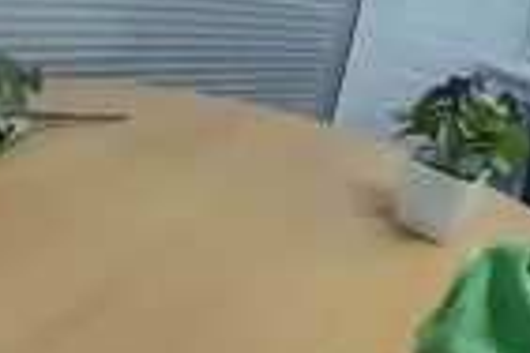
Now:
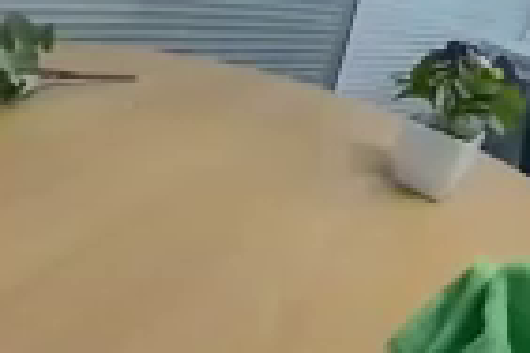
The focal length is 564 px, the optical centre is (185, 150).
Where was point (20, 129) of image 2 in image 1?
[8, 177]
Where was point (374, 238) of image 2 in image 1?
[376, 284]
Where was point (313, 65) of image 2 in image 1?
[310, 95]
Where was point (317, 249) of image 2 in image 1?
[318, 303]
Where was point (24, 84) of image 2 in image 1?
[11, 129]
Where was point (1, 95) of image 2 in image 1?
out of view
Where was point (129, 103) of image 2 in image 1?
[122, 144]
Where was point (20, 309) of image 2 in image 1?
out of view
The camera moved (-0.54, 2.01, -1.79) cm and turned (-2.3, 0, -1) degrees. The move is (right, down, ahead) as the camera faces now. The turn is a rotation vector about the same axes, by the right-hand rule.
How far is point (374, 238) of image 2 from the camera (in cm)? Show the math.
Same point in image 1: (376, 284)
Lens distortion: too large to triangulate
Depth by eye ~ 42.8 cm
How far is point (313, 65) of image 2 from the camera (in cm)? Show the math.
Same point in image 1: (310, 95)
Lens distortion: small
Without the rotation = (310, 95) rotated by (2.3, 0, 1) degrees = (312, 74)
Parallax in y = 74 - 65 = 9 px, too small to triangulate
Depth by eye ~ 126.8 cm
